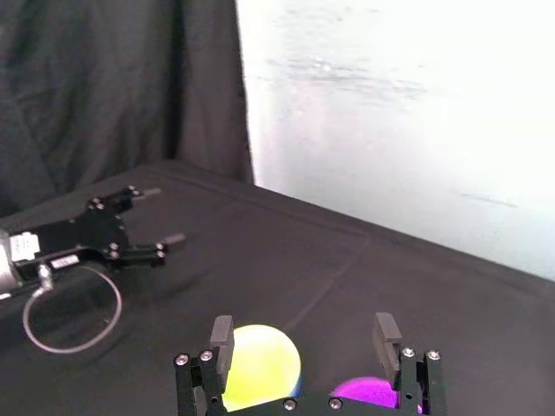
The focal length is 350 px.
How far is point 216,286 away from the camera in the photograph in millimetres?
447

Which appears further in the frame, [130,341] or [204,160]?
[204,160]

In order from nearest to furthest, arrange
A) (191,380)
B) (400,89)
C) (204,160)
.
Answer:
(191,380) → (400,89) → (204,160)

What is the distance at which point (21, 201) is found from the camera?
26.79 inches

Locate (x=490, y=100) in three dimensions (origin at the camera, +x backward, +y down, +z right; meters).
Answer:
(-0.599, -0.188, 0.370)

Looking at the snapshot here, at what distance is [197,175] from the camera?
29.86 inches

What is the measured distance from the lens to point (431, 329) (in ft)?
1.19

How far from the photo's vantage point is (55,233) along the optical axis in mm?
337

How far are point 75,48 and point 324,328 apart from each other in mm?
677

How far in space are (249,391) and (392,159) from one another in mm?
637

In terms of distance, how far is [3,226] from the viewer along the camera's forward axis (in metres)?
0.63

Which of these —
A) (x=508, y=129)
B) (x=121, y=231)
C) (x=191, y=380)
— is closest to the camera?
(x=191, y=380)

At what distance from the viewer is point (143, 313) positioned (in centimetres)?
41.3

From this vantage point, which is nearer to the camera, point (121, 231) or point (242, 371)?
point (242, 371)

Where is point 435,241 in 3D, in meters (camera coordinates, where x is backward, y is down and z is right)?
(-0.783, 0.075, 0.359)

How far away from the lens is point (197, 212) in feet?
2.02

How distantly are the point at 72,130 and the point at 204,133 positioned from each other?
12.15 inches

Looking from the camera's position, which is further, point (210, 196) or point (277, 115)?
point (277, 115)

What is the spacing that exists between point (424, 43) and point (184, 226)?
1.769ft

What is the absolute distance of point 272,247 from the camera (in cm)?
51.2

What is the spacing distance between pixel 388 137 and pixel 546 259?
384mm

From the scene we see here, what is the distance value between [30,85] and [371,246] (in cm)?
65.8

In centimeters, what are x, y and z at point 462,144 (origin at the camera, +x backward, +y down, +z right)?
(-65.8, -12.2, 35.4)
